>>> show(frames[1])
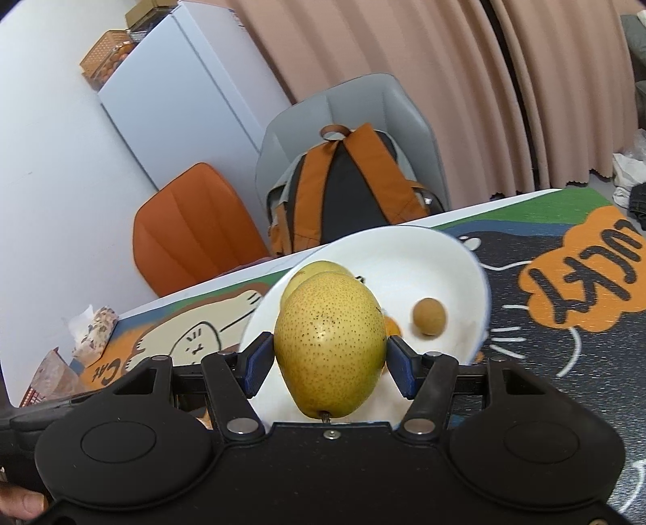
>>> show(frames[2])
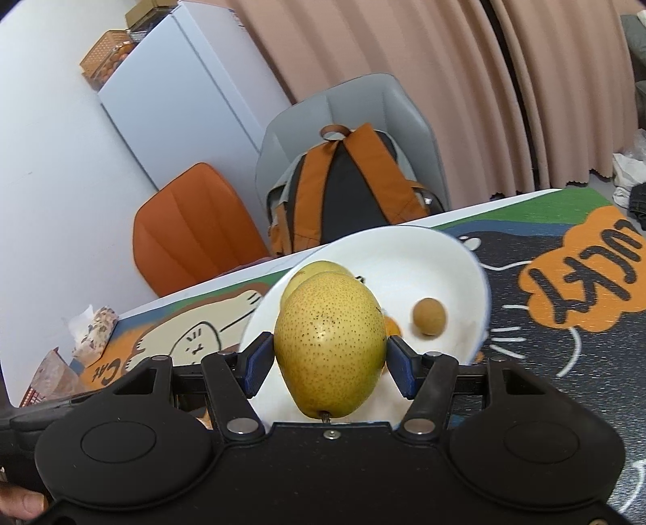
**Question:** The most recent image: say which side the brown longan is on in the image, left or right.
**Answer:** right

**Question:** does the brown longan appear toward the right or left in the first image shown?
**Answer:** right

